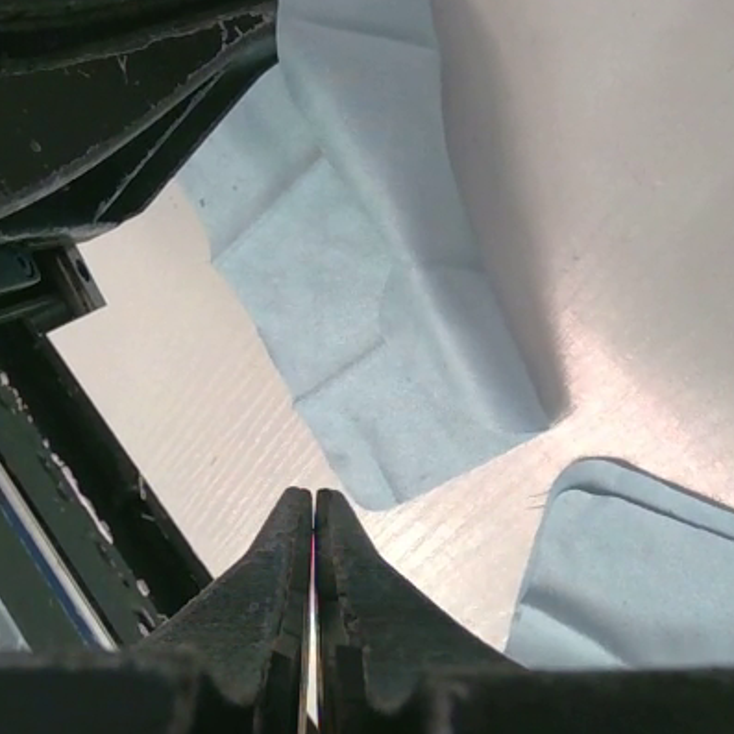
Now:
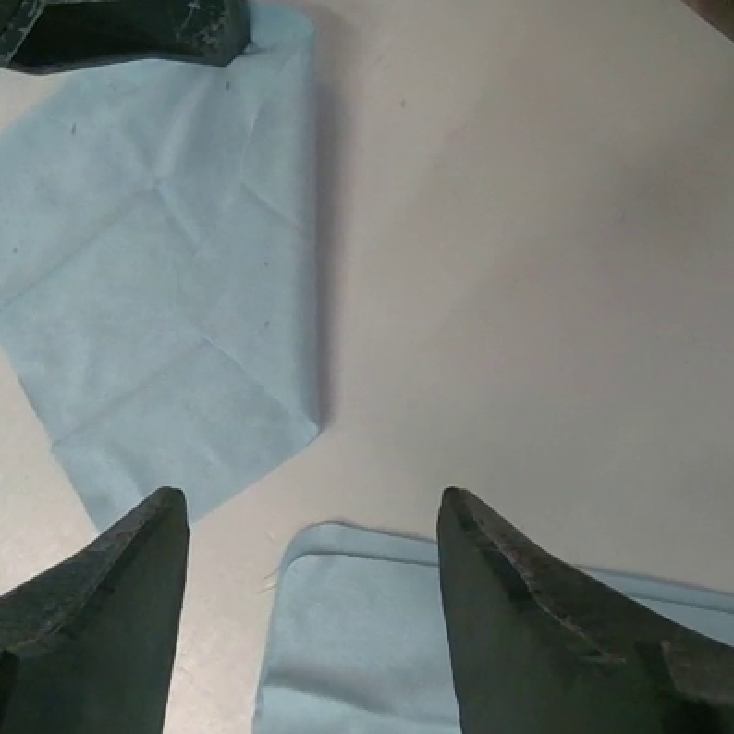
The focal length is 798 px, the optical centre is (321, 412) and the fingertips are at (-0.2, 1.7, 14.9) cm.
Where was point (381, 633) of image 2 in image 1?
[655, 587]
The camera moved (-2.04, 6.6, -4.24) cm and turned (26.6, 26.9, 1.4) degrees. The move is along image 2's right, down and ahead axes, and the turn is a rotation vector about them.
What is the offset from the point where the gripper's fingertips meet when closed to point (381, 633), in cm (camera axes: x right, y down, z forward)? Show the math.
Match in image 1: (655, 587)
Lens distortion: small
Corrected for the turn = (655, 587) rotated by (-26.6, -26.9, -1.4) degrees = (295, 1017)
Shift in y = 1017 - 633 = 384 px
Pixels from centre = 1017 - 412 = 605 px
Depth = (focal length * move down - pixels from centre * move ahead) / shift = (798 * 6.6 - 605 * (-4.24)) / 384 = (5266.8 - (-2565.2)) / 384 = 7832 / 384 = 20.4 cm
Right of the camera = (x - centre x) * depth / focal length = (381 - 321) * 20.4 / 798 = 1.5 cm
Down from the camera = (y - centre y) * depth / focal length = (633 - 412) * 20.4 / 798 = 5.6 cm
From the fingertips = (right, down, depth) - fingertips = (1.5, 5.6, 20.4) - (-0.2, 1.7, 14.9) = (1.7, 3.9, 5.5) cm
If I closed now, would that point be between the fingertips? no
